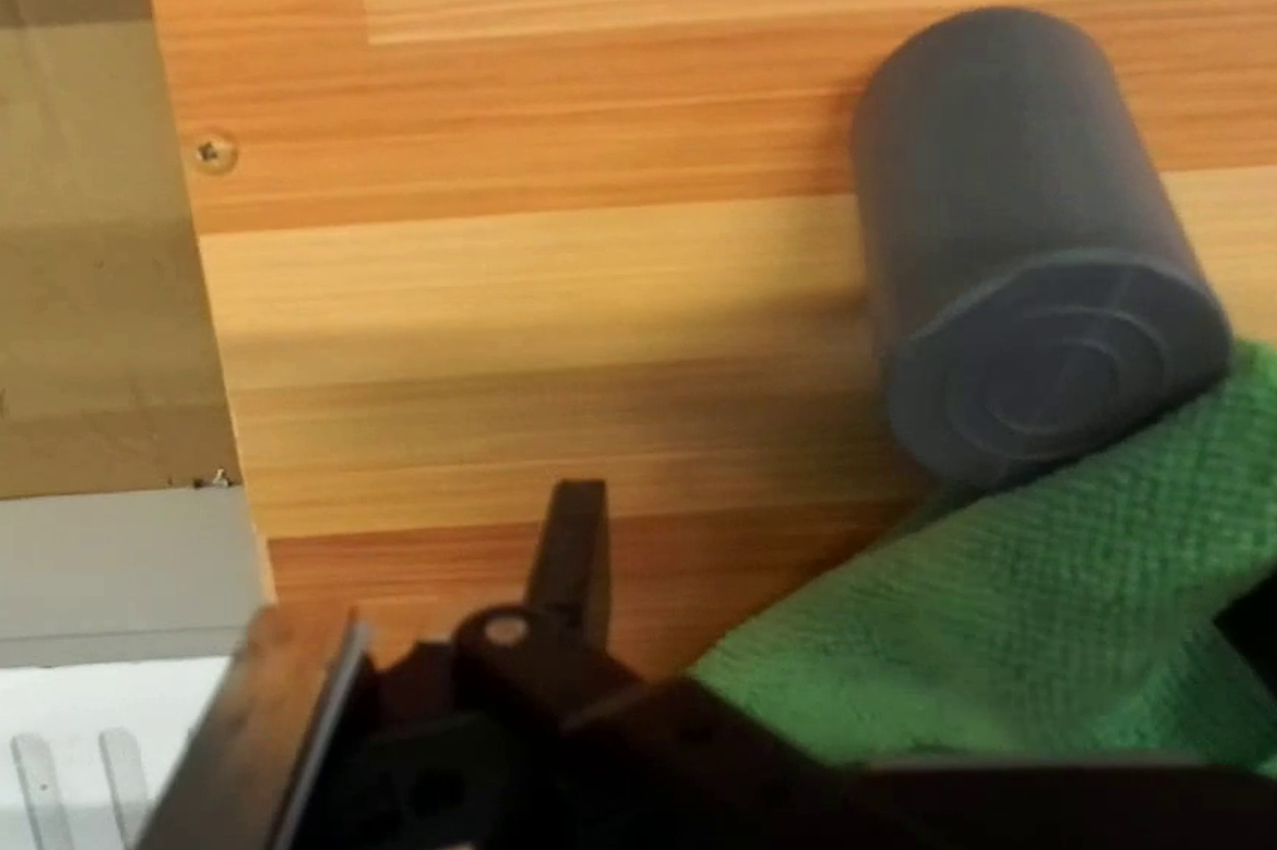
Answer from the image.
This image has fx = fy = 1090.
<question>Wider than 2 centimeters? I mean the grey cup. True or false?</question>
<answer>True.</answer>
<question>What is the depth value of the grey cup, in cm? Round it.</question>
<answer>Around 14 centimeters.</answer>
